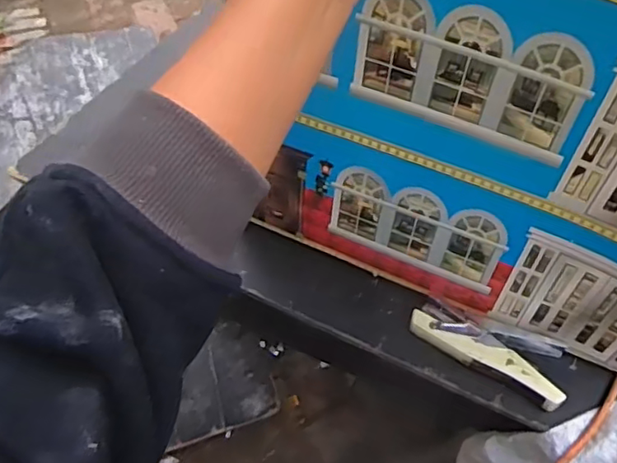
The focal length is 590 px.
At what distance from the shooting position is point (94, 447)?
0.793 ft

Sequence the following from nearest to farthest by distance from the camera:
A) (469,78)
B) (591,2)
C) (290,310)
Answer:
(591,2) → (469,78) → (290,310)

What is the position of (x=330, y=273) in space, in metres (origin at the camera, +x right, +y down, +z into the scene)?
(0.026, 0.048, 0.677)

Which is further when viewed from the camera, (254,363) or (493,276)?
(254,363)

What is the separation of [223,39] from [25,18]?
1716mm

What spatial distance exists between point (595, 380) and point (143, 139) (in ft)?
1.750

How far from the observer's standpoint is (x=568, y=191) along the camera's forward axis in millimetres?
473

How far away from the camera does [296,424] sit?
3.548ft

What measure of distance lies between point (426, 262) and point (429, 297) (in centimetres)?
5.4

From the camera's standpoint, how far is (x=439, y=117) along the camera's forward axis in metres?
0.484

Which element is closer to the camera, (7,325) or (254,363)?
(7,325)

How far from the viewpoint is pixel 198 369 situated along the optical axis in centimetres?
110.4

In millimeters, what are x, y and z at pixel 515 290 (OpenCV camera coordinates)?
(208, 59, 582)

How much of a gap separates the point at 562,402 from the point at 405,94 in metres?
0.338

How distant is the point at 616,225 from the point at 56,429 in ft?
1.409

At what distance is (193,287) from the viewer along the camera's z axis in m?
0.278

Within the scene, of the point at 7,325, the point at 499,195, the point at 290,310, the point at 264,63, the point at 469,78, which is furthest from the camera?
the point at 290,310

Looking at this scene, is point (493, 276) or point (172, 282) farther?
point (493, 276)

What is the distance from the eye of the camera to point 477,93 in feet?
1.484

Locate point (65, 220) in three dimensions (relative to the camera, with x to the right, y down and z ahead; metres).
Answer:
(-0.099, -0.005, 0.247)

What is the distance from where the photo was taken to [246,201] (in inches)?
11.71

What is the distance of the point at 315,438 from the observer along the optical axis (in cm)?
107.2

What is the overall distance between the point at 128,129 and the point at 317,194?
1.146ft
